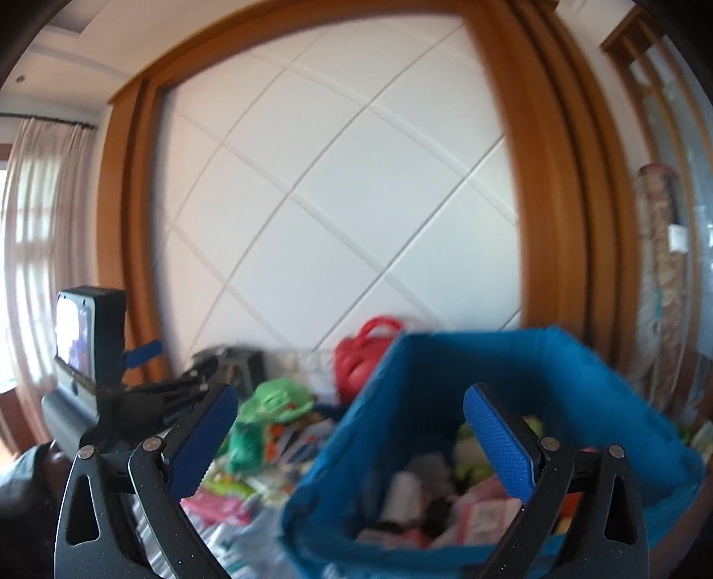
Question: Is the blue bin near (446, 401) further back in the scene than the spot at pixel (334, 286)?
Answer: No.

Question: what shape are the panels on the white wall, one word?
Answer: diamond

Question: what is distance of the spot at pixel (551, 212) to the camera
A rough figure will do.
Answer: Approx. 62 cm.

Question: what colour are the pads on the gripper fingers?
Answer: dark blue

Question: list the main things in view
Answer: gripper fingers, open bin, pile of colourful items, red item with a handle, panelled wall, wooden frame, curtain

